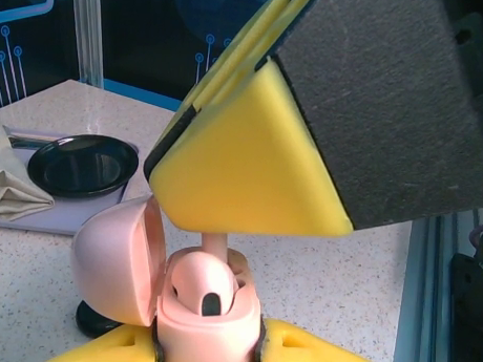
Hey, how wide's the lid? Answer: 2.0 centimeters
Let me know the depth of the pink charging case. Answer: 7.3 centimeters
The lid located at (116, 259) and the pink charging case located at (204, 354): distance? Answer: 2.3 centimeters
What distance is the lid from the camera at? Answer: 7.2 centimeters
